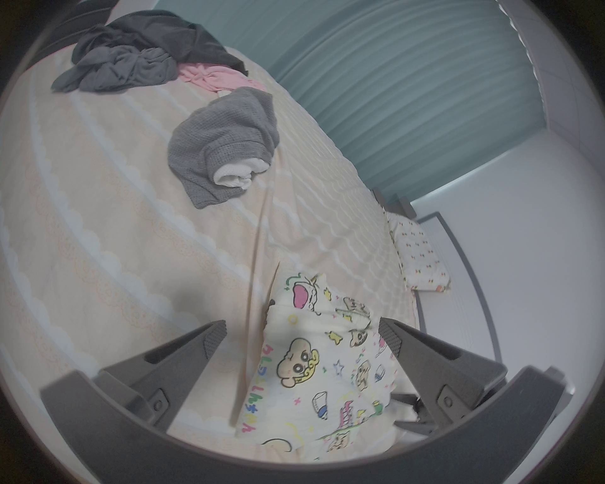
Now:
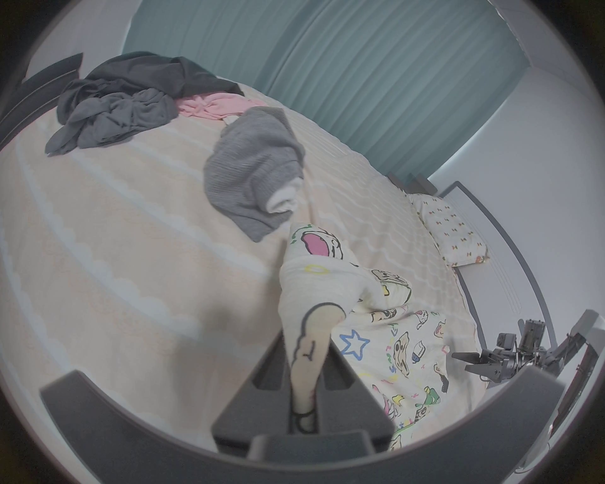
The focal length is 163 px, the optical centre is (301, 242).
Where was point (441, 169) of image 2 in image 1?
[426, 198]
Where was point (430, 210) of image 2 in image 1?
[403, 232]
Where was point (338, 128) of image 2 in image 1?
[338, 132]
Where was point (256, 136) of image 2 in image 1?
[223, 111]
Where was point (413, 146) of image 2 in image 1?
[405, 168]
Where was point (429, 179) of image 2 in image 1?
[412, 203]
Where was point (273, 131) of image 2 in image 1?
[243, 110]
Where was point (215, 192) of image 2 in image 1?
[173, 154]
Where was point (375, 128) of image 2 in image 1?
[373, 142]
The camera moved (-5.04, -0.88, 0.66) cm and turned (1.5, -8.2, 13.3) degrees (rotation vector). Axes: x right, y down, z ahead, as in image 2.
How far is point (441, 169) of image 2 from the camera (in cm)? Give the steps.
Match in image 1: (426, 198)
Lens distortion: too large to triangulate
Depth by eye ≈ 124.7 cm
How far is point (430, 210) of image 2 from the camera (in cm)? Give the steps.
Match in image 1: (403, 232)
Lens distortion: too large to triangulate
Depth by eye ≈ 95.5 cm
